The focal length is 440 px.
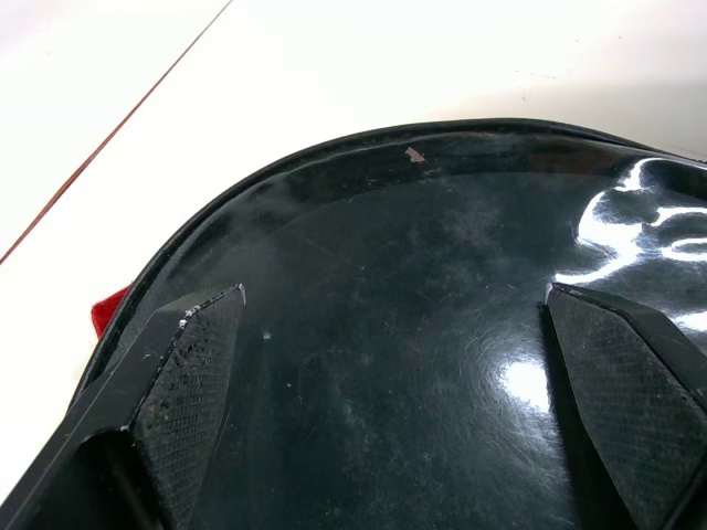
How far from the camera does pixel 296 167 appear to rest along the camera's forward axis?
0.425 feet

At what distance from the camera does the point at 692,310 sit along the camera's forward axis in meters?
0.096

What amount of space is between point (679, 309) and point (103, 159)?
0.657 feet

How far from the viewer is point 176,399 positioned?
6.6 cm

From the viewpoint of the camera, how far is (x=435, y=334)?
10.3 cm

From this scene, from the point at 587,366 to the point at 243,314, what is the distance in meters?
0.079

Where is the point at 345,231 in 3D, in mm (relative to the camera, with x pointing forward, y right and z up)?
(124, -2, 10)

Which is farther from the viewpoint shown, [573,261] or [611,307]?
[573,261]

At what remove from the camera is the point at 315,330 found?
107 mm

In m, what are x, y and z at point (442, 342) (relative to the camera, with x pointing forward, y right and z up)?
(0.102, 0.021, -0.018)

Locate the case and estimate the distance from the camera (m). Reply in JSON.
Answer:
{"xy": [420, 364], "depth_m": 0.099}

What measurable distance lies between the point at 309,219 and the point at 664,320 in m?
0.088

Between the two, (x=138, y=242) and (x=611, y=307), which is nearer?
(x=611, y=307)

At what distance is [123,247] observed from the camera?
0.143 metres

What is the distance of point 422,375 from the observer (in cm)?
9.8

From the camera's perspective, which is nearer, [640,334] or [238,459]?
[640,334]

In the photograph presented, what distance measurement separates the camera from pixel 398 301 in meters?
0.109

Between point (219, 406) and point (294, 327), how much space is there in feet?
0.089
